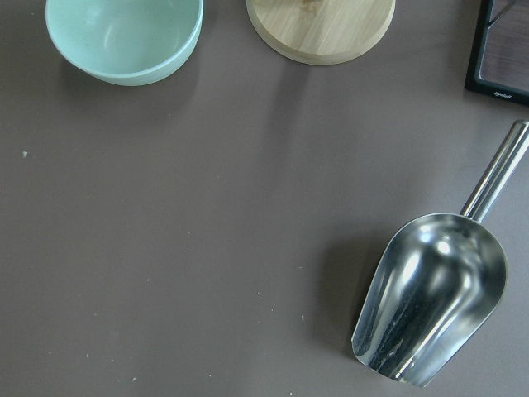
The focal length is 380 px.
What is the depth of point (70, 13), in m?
0.341
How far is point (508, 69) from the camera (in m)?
0.362
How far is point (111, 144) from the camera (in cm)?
36.2
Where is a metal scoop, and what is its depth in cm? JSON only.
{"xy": [438, 284], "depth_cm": 31.9}
